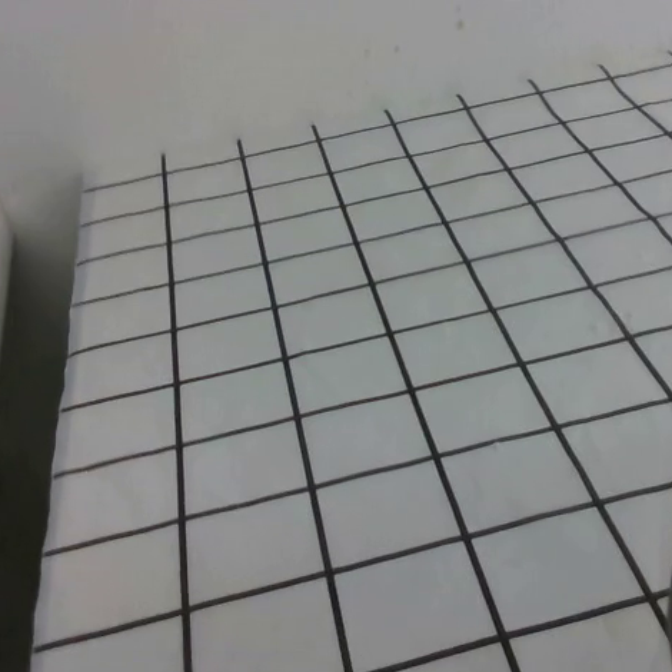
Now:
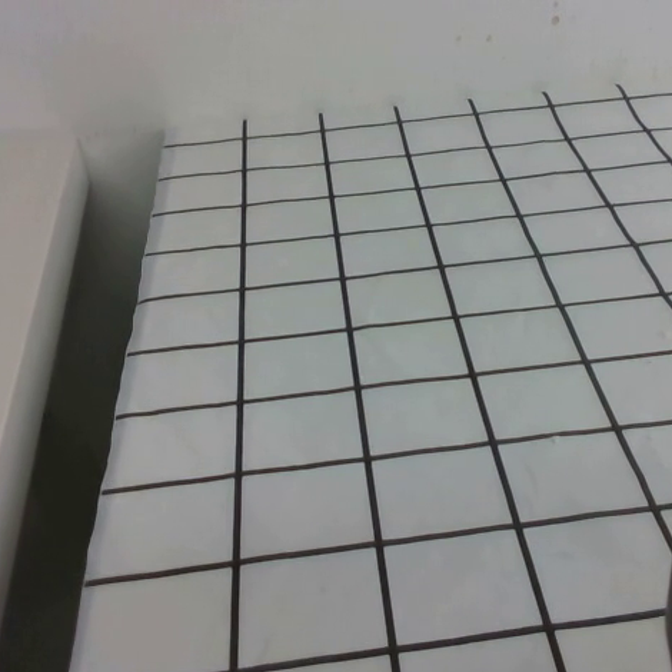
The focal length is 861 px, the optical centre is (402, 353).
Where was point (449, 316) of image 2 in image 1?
[383, 333]
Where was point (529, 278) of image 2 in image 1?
[460, 285]
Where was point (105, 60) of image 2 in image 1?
[12, 111]
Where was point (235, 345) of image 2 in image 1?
[170, 388]
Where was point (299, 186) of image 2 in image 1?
[223, 217]
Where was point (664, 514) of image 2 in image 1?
[608, 507]
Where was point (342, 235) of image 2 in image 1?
[270, 262]
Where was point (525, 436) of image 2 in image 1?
[467, 446]
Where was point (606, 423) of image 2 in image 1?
[546, 424]
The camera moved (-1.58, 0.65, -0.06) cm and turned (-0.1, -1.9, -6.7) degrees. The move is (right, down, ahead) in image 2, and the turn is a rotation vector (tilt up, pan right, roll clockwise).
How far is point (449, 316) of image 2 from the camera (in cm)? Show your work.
In image 1: (383, 333)
Lens distortion: small
Corrected for the turn = (383, 333) rotated by (0.1, 1.9, 6.7) degrees = (414, 331)
Parallax in x = 414 - 449 = -35 px
Pixels from centre = 414 - 402 = 12 px
Depth = (focal length * move right - pixels from centre * move ahead) / parallax = (861 * (-1.58) - 12 * (-0.06)) / (-35) = (-1360.38 - (-0.72)) / (-35) = -1359.66 / (-35) = 38.8 cm
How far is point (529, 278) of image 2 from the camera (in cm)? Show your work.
In image 1: (460, 285)
Lens distortion: small
Corrected for the turn = (460, 285) rotated by (0.1, 1.9, 6.7) degrees = (496, 292)
Parallax in x = 496 - 529 = -33 px
Pixels from centre = 496 - 402 = 94 px
Depth = (focal length * move right - pixels from centre * move ahead) / parallax = (861 * (-1.58) - 94 * (-0.06)) / (-33) = (-1360.38 - (-5.64)) / (-33) = -1354.74 / (-33) = 41.1 cm
